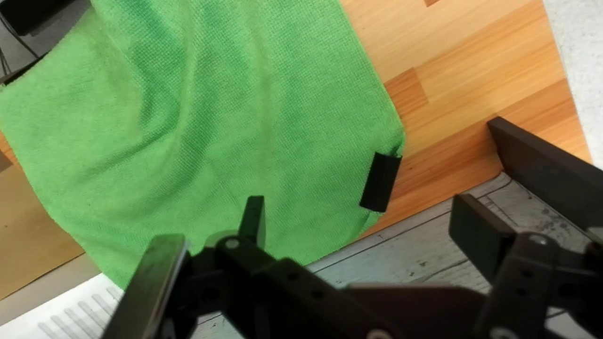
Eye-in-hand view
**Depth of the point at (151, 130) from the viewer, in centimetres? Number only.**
28.3

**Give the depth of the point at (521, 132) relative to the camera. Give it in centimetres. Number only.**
22.9

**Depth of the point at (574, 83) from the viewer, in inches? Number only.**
9.7

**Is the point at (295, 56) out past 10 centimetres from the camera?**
yes

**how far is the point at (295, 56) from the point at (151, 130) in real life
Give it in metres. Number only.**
0.133

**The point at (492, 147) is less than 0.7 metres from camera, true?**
yes

